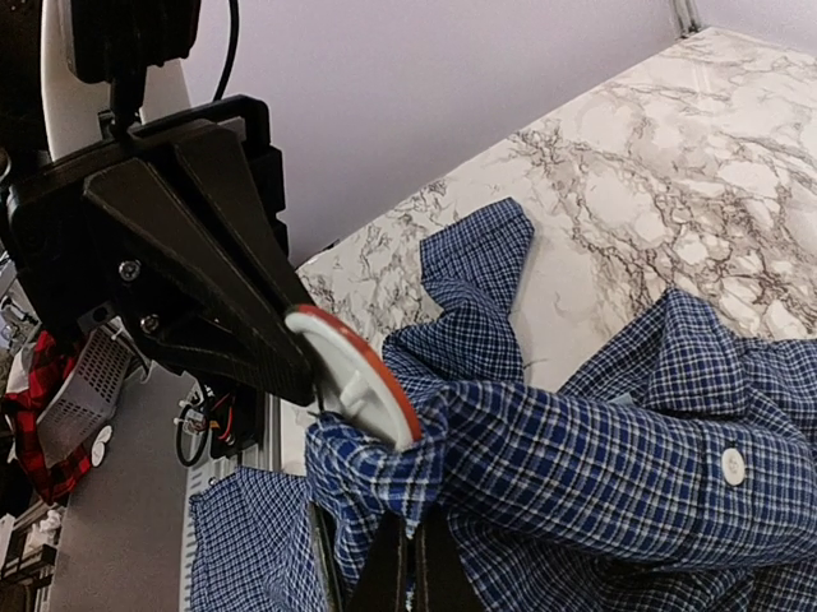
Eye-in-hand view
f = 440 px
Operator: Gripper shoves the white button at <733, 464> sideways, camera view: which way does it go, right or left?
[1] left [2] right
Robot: 2
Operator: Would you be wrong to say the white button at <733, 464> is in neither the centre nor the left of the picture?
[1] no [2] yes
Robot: 1
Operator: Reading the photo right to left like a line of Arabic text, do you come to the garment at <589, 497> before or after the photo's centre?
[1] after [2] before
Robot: 2
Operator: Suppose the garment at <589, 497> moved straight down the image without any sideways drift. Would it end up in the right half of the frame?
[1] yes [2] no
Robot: 1
